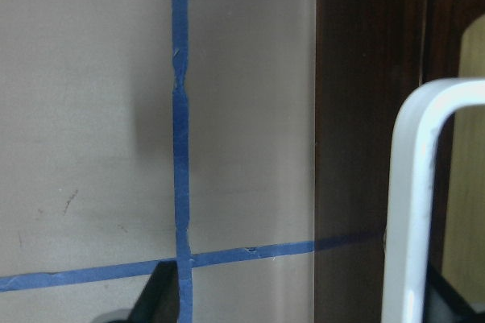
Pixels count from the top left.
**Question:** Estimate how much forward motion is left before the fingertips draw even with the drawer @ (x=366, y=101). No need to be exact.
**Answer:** roughly 5 cm

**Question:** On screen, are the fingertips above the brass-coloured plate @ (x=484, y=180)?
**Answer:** no

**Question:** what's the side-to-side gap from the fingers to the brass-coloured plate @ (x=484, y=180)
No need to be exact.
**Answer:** right: 6 cm

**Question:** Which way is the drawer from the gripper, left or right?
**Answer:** right

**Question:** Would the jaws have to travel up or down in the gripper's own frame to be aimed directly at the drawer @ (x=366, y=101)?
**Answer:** up

